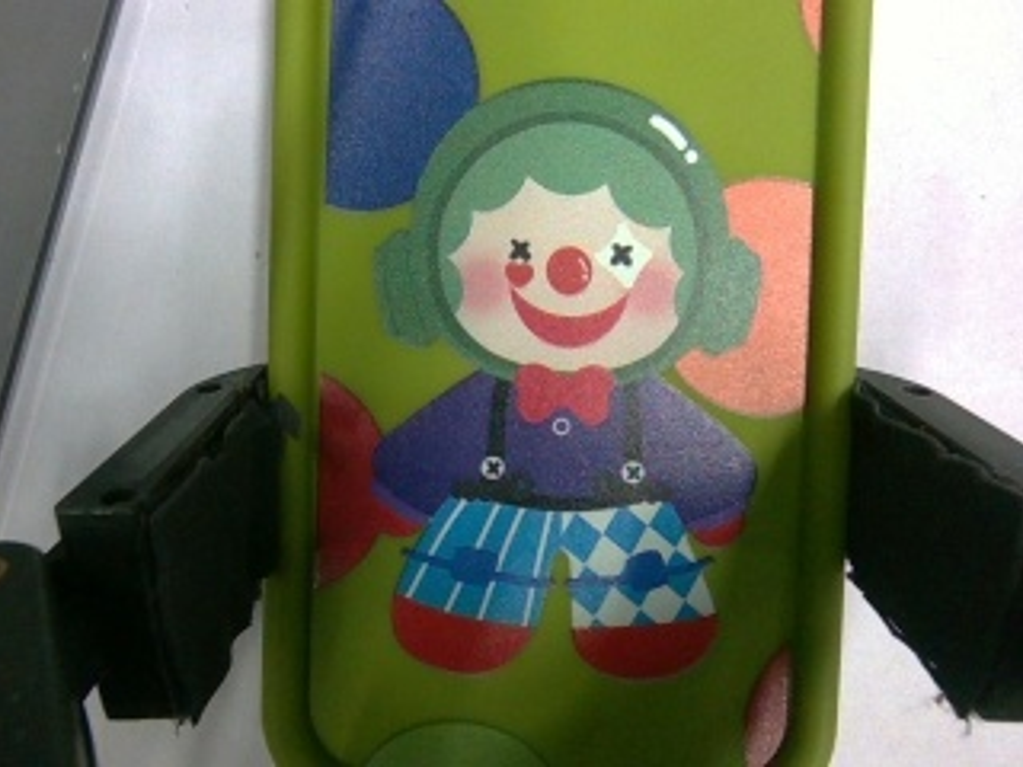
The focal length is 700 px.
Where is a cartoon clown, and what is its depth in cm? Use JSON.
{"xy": [567, 263], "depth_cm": 8.2}
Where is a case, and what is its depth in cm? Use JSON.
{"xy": [567, 167], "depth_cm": 8.2}
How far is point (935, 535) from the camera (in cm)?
7.0
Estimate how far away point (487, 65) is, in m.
0.082
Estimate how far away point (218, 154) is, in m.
0.101
